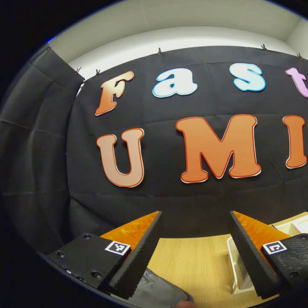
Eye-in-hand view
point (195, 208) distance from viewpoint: 597mm
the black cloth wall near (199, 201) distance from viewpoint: 588mm
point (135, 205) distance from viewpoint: 704mm
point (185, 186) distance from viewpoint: 599mm
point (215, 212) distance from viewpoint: 569mm
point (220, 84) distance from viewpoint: 546mm
